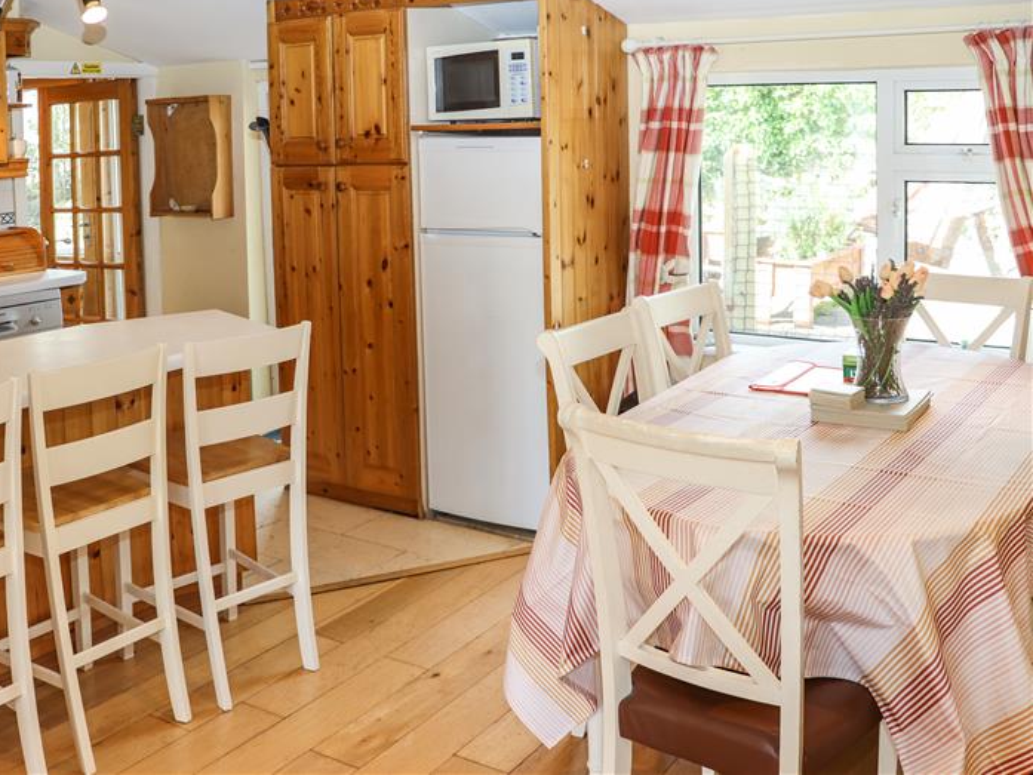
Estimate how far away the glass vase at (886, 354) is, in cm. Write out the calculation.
Edges: (882, 318), (882, 402)
Actual size ≈ 20.2 cm
Size in the image = 402 − 318 = 84 px
Focal length ≈ 1260 px
Distance = focal length × actual size / size in the image = 1260 × 20.2 / 84 = 303.0 cm
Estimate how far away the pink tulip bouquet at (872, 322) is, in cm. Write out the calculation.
Edges: (891, 260), (890, 402)
Actual size ≈ 34.0 cm
Size in the image = √((891 − 890)² + (402 − 260)²) = 142 px
Distance = focal length × actual size / size in the image = 1260 × 34.0 / 142 = 301.7 cm
